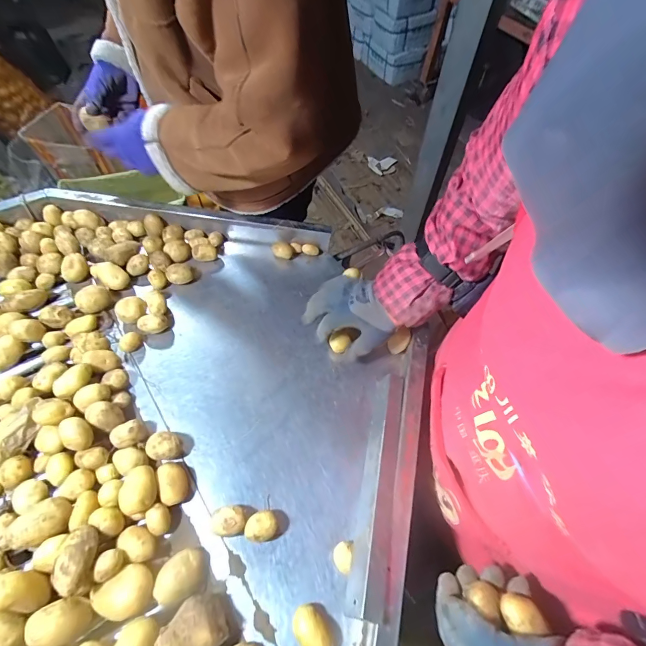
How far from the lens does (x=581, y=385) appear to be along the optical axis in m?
0.20

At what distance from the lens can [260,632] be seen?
0.42 m

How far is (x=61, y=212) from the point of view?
728 mm

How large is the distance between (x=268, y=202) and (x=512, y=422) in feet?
1.84

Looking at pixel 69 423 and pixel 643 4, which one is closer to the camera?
pixel 643 4

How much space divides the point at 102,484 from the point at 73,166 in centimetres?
110.9

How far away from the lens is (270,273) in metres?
0.71

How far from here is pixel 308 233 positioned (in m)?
0.73

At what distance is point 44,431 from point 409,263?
1.757 ft

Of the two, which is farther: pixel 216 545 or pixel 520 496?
pixel 216 545

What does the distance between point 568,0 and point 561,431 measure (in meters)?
0.24

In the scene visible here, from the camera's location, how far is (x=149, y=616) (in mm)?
411

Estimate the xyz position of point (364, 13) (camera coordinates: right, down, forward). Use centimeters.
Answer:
(24.1, -180.0, 214.5)

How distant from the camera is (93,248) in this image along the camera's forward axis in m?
0.67

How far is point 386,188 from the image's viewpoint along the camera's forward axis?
190.4 cm

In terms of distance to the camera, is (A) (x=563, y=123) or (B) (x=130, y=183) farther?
(B) (x=130, y=183)

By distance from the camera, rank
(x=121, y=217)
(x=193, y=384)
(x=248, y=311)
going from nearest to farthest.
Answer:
(x=193, y=384), (x=248, y=311), (x=121, y=217)

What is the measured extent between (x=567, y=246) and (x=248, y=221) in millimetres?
646

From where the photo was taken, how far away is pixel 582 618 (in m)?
0.38

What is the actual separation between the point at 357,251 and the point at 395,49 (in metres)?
1.98

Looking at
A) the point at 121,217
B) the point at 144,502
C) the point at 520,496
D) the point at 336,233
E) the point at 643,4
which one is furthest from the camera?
the point at 336,233

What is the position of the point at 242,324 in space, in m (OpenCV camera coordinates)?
(-0.141, 0.002, 0.648)

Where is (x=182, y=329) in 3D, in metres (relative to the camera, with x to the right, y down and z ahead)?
(-0.239, 0.011, 0.628)
